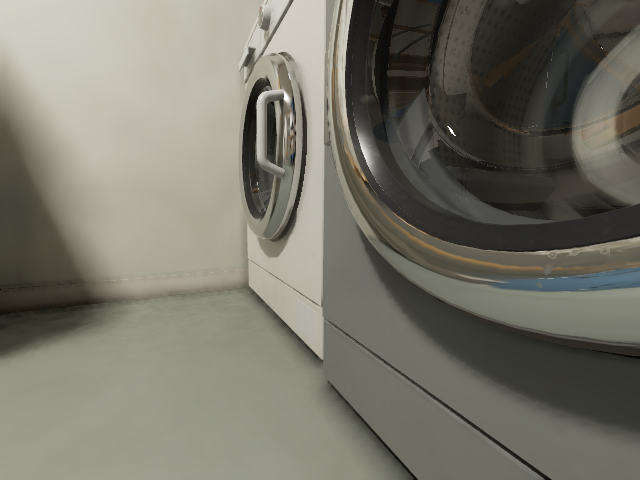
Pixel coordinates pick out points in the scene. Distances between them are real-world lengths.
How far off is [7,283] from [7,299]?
0.045 meters

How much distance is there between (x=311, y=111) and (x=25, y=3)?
896mm

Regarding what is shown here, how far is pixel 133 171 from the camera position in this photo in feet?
2.995

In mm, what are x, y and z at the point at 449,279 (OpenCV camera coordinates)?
(88, 27, 197)

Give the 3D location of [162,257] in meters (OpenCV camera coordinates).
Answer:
(-0.530, 0.059, 0.972)

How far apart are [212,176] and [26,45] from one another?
0.564 metres

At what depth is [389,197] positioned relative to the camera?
10.56 inches

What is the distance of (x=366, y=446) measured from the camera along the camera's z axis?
36.2 centimetres

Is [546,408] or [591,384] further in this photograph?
[546,408]

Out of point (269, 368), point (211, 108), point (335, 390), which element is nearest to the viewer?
point (335, 390)

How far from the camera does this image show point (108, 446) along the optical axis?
0.358 meters

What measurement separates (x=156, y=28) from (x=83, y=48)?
215 mm

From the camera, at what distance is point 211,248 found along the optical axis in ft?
3.409

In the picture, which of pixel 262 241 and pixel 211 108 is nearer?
pixel 262 241

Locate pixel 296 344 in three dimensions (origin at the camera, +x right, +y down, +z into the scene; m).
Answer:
(-0.052, 0.231, 0.637)

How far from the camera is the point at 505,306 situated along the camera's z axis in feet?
0.544

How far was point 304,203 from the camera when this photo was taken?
580 mm

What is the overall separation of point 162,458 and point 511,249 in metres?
0.428

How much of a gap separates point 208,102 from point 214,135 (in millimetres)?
109

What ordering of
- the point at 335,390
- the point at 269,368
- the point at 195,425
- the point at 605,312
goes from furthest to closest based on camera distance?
the point at 269,368, the point at 335,390, the point at 195,425, the point at 605,312

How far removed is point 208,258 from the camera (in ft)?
3.404

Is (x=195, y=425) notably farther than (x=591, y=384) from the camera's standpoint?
Yes

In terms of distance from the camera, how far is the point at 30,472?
32.2cm
